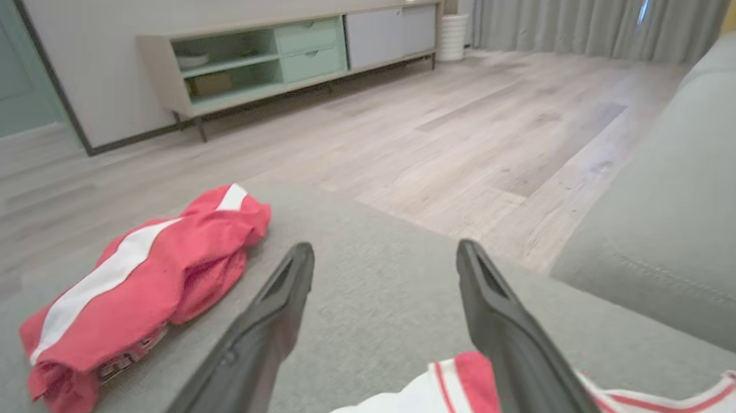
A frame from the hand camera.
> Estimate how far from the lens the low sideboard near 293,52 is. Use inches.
78.7 in
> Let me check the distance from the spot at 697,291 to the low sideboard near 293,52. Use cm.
204.6 cm
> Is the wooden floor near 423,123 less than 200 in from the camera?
yes
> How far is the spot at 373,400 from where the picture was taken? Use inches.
8.4 in
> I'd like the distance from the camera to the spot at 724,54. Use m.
1.195 m
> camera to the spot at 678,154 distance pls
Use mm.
540 mm
